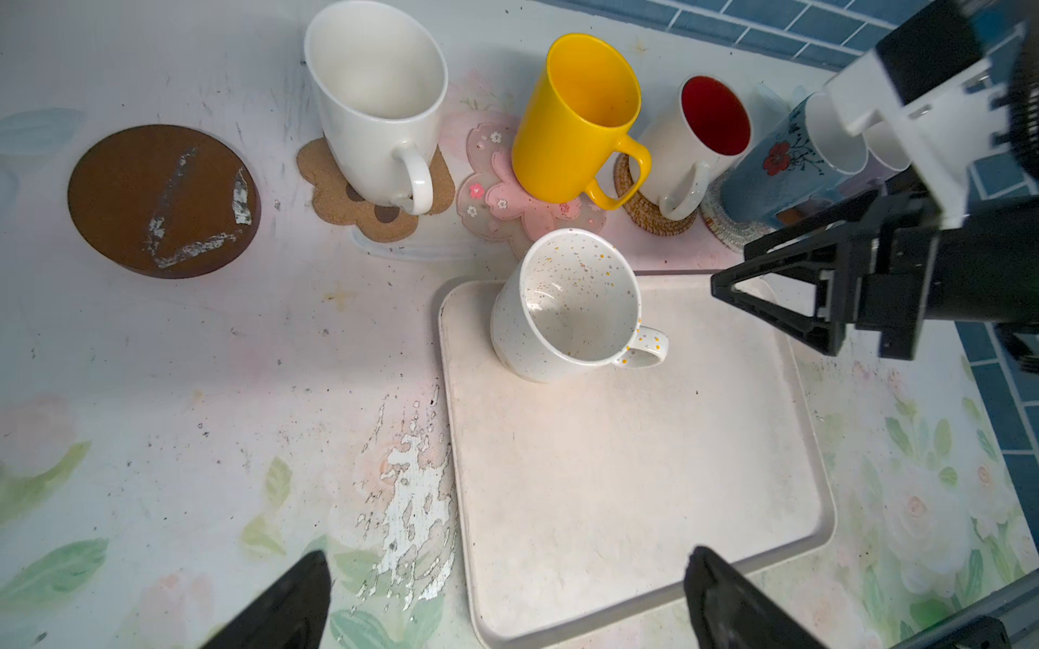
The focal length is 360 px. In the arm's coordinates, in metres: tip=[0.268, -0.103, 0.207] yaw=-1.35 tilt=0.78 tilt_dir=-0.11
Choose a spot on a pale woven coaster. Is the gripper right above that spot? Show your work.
Pale woven coaster: pixel (725, 230)
Spot straight below the gripper: (429, 483)
Offset right in the picture ≈ 0.323 m
Offset up in the picture ≈ 0.250 m
Picture right, in the arm's axes = (cos(yaw), sin(yaw)) = (cos(-1.35), sin(-1.35)) = (0.219, -0.976)
Picture up, in the arm's axes = (-sin(yaw), cos(yaw)) = (0.976, 0.219)
Move = offset right · picture right + offset up · picture up = 0.323 · (0.219, -0.976) + 0.250 · (0.976, 0.219) = (0.315, -0.260) m
New position = tip + move = (0.268, -0.103) + (0.315, -0.260) = (0.583, -0.363) m
Distance to move = √(0.315² + (-0.260)²) = 0.408 m
Lined up (within 0.02 m)? 0.408 ≥ 0.02, so no
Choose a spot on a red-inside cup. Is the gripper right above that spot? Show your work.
Red-inside cup: pixel (697, 146)
Spot straight below the gripper: (429, 483)
Offset right in the picture ≈ 0.209 m
Offset up in the picture ≈ 0.264 m
Picture right, in the arm's axes = (cos(yaw), sin(yaw)) = (cos(-1.35), sin(-1.35)) = (0.219, -0.976)
Picture up, in the arm's axes = (-sin(yaw), cos(yaw)) = (0.976, 0.219)
Move = offset right · picture right + offset up · picture up = 0.209 · (0.219, -0.976) + 0.264 · (0.976, 0.219) = (0.303, -0.146) m
New position = tip + move = (0.268, -0.103) + (0.303, -0.146) = (0.571, -0.249) m
Distance to move = √(0.303² + (-0.146)²) = 0.336 m
Lined up (within 0.02 m)? 0.336 ≥ 0.02, so no
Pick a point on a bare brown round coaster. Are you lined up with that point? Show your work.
Bare brown round coaster: pixel (163, 199)
Spot straight below the gripper: (429, 483)
Offset right in the picture ≈ -0.195 m
Offset up in the picture ≈ 0.183 m
Picture right, in the arm's axes = (cos(yaw), sin(yaw)) = (cos(-1.35), sin(-1.35)) = (0.219, -0.976)
Picture up, in the arm's axes = (-sin(yaw), cos(yaw)) = (0.976, 0.219)
Move = offset right · picture right + offset up · picture up = -0.195 · (0.219, -0.976) + 0.183 · (0.976, 0.219) = (0.136, 0.230) m
New position = tip + move = (0.268, -0.103) + (0.136, 0.230) = (0.404, 0.127) m
Distance to move = √(0.136² + 0.230²) = 0.267 m
Lined up (within 0.02 m)? 0.267 ≥ 0.02, so no
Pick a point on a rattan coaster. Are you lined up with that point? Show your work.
Rattan coaster: pixel (647, 214)
Spot straight below the gripper: (429, 483)
Offset right in the picture ≈ 0.216 m
Offset up in the picture ≈ 0.251 m
Picture right, in the arm's axes = (cos(yaw), sin(yaw)) = (cos(-1.35), sin(-1.35)) = (0.219, -0.976)
Picture up, in the arm's axes = (-sin(yaw), cos(yaw)) = (0.976, 0.219)
Move = offset right · picture right + offset up · picture up = 0.216 · (0.219, -0.976) + 0.251 · (0.976, 0.219) = (0.292, -0.156) m
New position = tip + move = (0.268, -0.103) + (0.292, -0.156) = (0.560, -0.259) m
Distance to move = √(0.292² + (-0.156)²) = 0.331 m
Lined up (within 0.02 m)? 0.331 ≥ 0.02, so no
